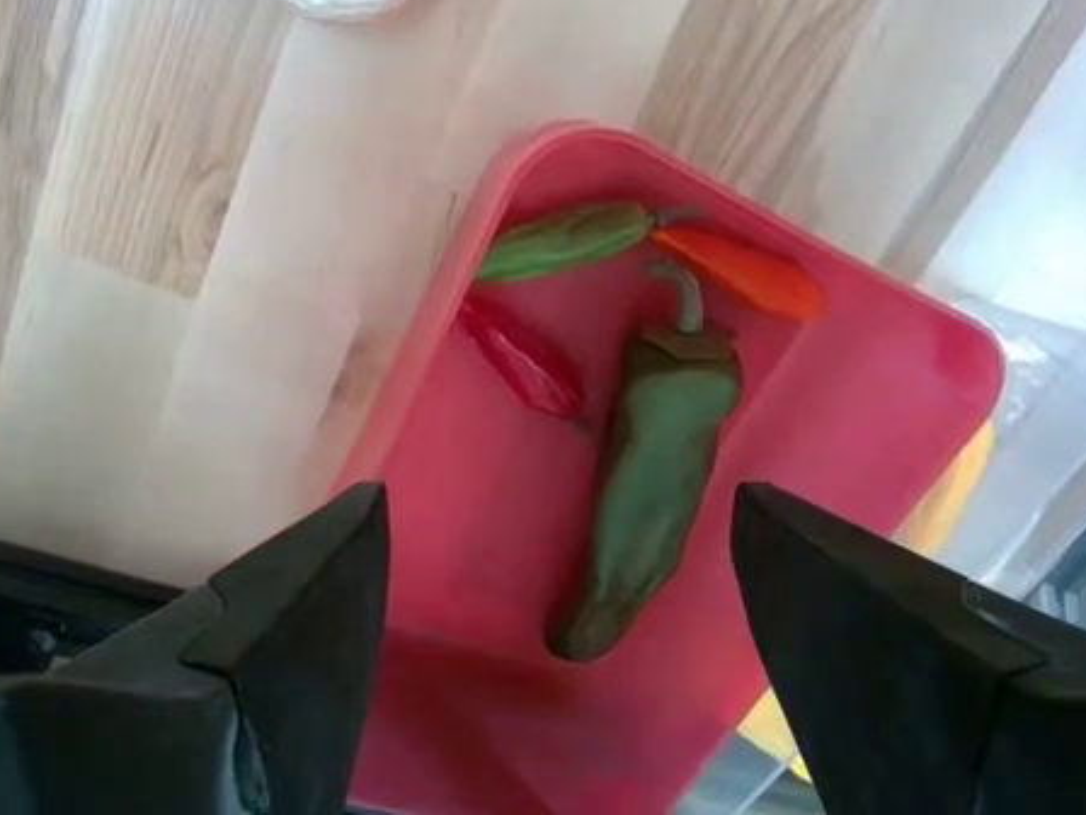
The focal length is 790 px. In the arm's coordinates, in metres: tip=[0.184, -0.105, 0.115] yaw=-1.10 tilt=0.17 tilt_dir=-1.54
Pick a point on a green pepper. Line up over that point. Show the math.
Green pepper: at (648, 464)
Going straight down, the gripper lands at: (463, 282)
Error right in the picture: about 0.046 m
Error up in the picture: about -0.046 m
Picture right, in the arm's axes = (cos(yaw), sin(yaw)) = (cos(-1.10), sin(-1.10)) = (0.454, -0.891)
Picture up, in the arm's axes = (-sin(yaw), cos(yaw)) = (0.891, 0.454)
Move = error right * picture right + error up * picture up = 0.046 * (0.454, -0.891) + (-0.046) * (0.891, 0.454) = (-0.020, -0.062) m
New position = tip + move = (0.184, -0.105) + (-0.020, -0.062) = (0.164, -0.167) m
Length of the move = sqrt((-0.020)^2 + (-0.062)^2) = 0.065 m
Lined up already (within 0.02 m)? 0.065 >= 0.02, so no
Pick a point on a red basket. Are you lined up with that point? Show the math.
Red basket: at (871, 428)
Going straight down, the gripper lands at: (463, 282)
Error right in the picture: about 0.102 m
Error up in the picture: about -0.033 m
Picture right, in the arm's axes = (cos(yaw), sin(yaw)) = (cos(-1.10), sin(-1.10)) = (0.454, -0.891)
Picture up, in the arm's axes = (-sin(yaw), cos(yaw)) = (0.891, 0.454)
Move = error right * picture right + error up * picture up = 0.102 * (0.454, -0.891) + (-0.033) * (0.891, 0.454) = (0.017, -0.106) m
New position = tip + move = (0.184, -0.105) + (0.017, -0.106) = (0.201, -0.211) m
Length of the move = sqrt(0.017^2 + (-0.106)^2) = 0.107 m
Lined up (within 0.02 m)? 0.107 >= 0.02, so no
